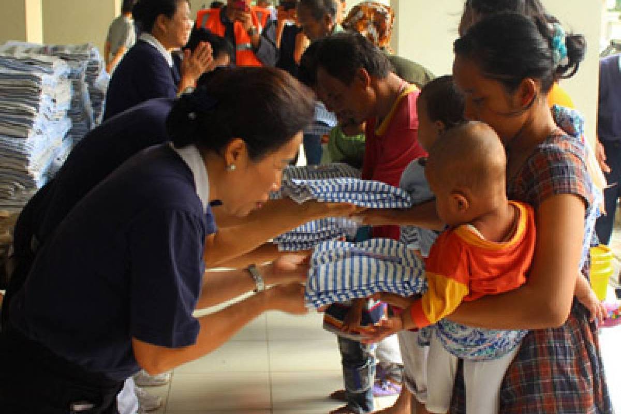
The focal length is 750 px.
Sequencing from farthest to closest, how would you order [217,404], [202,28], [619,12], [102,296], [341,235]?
[619,12], [202,28], [217,404], [341,235], [102,296]

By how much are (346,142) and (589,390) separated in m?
1.41

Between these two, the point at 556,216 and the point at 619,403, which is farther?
the point at 619,403

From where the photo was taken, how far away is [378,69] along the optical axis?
2.42 m

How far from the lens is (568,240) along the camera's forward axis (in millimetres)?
1514

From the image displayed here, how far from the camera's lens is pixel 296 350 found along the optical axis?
387 cm

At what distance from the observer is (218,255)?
2.15 m

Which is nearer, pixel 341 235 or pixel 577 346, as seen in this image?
pixel 577 346

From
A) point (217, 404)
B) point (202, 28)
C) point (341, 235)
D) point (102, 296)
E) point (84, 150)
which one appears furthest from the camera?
point (202, 28)

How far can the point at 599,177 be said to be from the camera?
75.3 inches

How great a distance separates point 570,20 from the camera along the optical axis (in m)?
4.35

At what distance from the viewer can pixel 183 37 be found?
388cm

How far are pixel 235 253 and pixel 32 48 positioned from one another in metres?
2.36

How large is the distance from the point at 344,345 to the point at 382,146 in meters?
1.01

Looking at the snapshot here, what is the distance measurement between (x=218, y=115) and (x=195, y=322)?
41 centimetres

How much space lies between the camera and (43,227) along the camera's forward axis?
69.2 inches

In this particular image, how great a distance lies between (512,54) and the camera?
5.26 ft

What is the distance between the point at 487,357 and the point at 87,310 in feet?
2.94

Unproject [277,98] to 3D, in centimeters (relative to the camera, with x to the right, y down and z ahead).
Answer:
(-7, -22, 150)

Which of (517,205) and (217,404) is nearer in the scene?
(517,205)

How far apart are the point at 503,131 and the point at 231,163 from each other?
62 centimetres

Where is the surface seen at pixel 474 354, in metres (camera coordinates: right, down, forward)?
(0.38, 0.34, 1.74)

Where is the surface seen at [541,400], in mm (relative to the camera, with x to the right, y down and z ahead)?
(509, 428, 1654)
